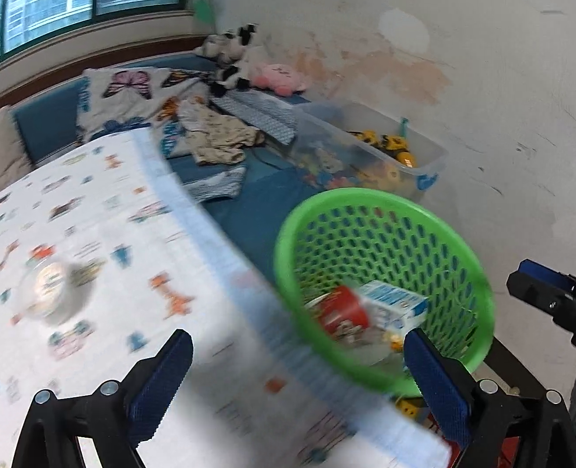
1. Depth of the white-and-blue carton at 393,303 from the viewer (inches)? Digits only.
13.9
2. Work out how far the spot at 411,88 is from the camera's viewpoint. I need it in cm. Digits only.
73.6
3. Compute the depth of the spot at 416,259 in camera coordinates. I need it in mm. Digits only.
378
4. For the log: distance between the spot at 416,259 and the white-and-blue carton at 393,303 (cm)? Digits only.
8.0
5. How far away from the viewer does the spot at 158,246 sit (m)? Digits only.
0.249
